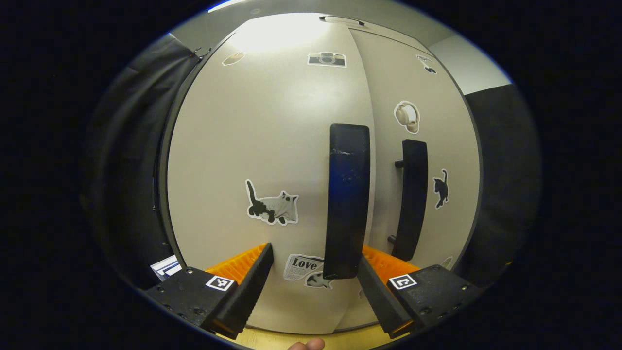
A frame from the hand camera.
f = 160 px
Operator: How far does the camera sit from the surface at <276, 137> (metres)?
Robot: 0.144
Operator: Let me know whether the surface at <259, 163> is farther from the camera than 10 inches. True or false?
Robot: False
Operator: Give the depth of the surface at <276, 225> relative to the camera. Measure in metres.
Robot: 0.143
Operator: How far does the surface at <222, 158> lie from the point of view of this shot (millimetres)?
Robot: 142
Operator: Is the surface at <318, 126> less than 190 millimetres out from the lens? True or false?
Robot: True
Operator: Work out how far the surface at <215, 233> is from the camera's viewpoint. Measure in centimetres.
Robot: 14.1
